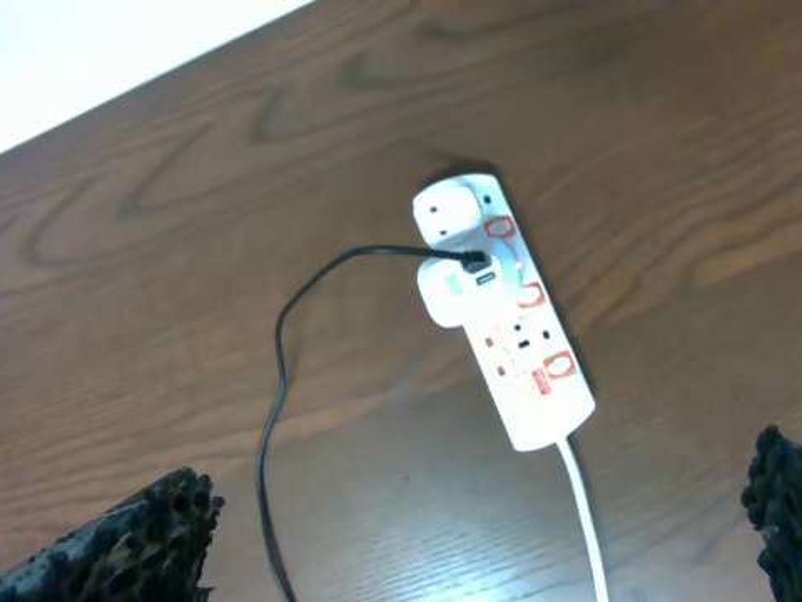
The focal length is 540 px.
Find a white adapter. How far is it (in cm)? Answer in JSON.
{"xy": [490, 300], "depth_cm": 36.7}
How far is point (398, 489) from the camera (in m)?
0.419
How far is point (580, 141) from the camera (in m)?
0.426
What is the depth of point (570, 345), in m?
0.410
